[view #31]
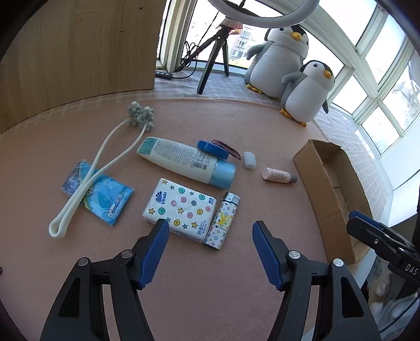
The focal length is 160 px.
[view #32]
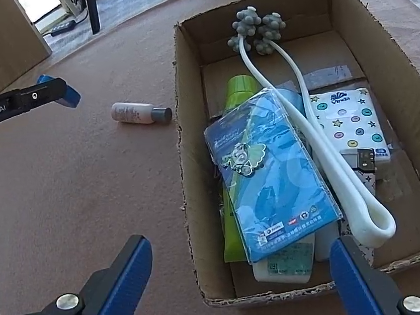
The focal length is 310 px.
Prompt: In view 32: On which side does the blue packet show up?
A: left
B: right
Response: B

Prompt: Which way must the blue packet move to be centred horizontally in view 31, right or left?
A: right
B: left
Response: A

